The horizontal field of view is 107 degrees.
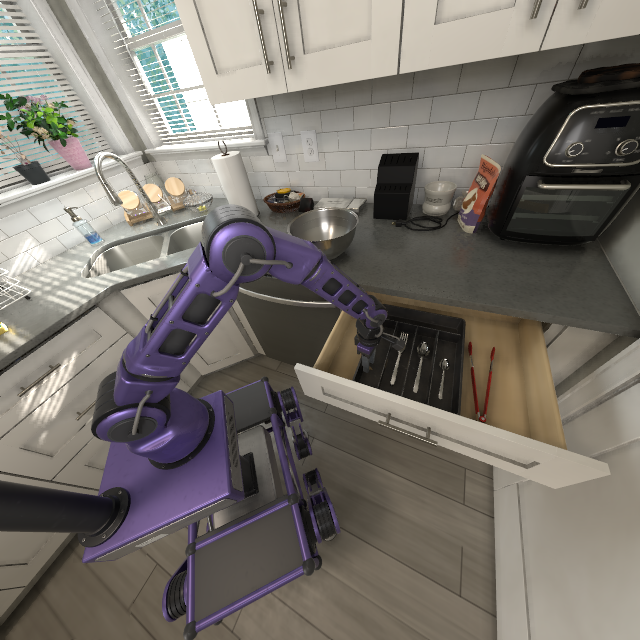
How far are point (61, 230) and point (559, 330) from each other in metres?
2.25

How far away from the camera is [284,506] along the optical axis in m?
0.70

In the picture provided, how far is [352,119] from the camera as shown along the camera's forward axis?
99.4 centimetres

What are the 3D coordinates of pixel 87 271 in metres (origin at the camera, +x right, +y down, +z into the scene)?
(-1.151, -0.240, 1.162)

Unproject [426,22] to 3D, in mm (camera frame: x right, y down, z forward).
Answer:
(251, -701, 552)

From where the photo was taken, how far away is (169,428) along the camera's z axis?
0.46 metres

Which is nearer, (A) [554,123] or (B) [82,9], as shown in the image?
(A) [554,123]

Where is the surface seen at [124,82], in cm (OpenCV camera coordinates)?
(-109.4, -132.9, 131.3)

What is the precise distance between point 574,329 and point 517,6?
2.459 ft

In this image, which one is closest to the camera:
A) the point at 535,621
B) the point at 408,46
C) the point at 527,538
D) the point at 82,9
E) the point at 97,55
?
the point at 408,46

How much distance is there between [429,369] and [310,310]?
1.728 ft

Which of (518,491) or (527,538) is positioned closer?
(527,538)

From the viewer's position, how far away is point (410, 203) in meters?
1.03

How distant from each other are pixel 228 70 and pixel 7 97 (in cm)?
118.4

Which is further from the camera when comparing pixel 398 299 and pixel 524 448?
pixel 398 299

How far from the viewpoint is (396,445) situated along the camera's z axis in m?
1.25

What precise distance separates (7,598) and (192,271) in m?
1.70

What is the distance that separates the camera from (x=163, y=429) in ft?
1.47

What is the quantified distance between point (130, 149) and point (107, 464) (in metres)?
1.87

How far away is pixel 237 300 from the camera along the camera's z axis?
1.24m

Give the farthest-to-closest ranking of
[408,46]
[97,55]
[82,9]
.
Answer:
1. [97,55]
2. [82,9]
3. [408,46]

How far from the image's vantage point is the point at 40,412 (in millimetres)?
902

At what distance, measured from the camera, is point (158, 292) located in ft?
3.64
